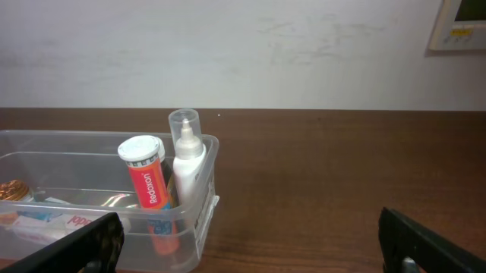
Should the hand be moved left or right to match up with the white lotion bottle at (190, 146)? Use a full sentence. To grasp the white lotion bottle at (190, 146), the jaws have to slide left.
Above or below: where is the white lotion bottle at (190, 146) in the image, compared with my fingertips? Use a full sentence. In the image, the white lotion bottle at (190, 146) is above the fingertips.
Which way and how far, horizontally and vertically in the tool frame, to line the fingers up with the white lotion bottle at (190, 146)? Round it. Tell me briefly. It's 2 inches left and 2 inches down.
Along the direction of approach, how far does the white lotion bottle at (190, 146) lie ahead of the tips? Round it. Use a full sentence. In the pointing direction, the distance still to close between the jaws and the white lotion bottle at (190, 146) is 6 inches.
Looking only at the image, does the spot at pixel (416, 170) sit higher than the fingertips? Yes.
